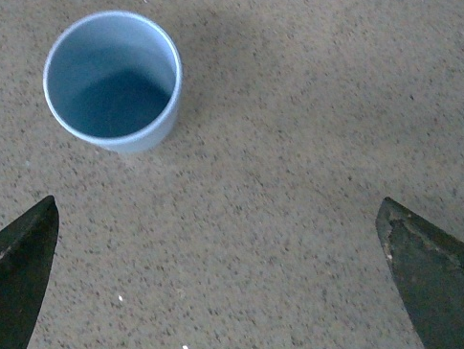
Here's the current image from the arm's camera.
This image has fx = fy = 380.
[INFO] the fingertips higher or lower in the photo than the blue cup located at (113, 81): Lower.
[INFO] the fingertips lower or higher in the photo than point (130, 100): Lower.
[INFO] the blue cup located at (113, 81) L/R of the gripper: Left.
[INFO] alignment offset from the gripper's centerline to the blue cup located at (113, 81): Left by 5.9 cm, down by 4.7 cm.
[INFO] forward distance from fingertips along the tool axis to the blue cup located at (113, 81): 19.8 cm.
